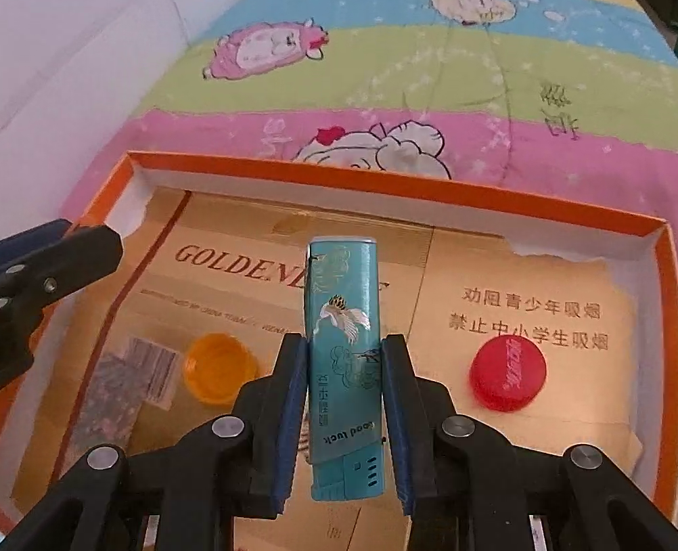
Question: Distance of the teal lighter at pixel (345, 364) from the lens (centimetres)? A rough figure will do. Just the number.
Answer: 12

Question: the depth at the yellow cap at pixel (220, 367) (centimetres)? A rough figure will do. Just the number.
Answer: 17

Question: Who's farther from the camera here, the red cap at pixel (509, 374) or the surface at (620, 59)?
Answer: surface at (620, 59)

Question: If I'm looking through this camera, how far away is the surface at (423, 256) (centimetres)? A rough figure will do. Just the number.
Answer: 19

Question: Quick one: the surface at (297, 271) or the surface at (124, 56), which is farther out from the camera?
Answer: surface at (124, 56)

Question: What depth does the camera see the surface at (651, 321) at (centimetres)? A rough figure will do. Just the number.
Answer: 15

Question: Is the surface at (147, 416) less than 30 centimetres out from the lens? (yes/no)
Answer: yes

